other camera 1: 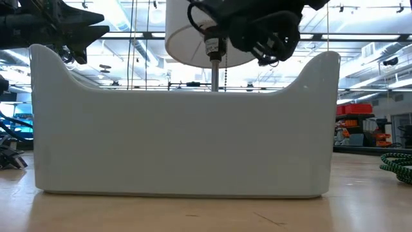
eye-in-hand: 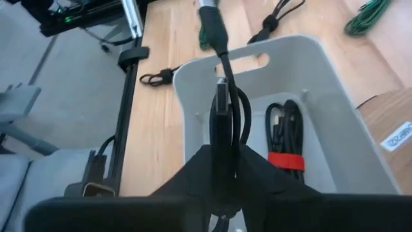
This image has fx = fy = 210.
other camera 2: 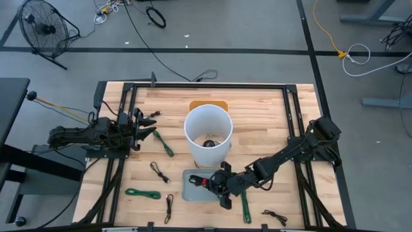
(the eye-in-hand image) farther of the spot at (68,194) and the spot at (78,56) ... the spot at (78,56)
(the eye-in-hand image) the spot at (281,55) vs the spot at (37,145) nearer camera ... the spot at (281,55)
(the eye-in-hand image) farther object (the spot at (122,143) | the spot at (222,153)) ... the spot at (122,143)
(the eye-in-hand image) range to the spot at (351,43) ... 26 centimetres
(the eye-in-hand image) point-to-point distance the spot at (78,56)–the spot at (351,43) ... 232 centimetres
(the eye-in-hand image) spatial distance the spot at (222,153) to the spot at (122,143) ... 23 centimetres
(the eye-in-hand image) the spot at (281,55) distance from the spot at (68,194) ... 26 centimetres
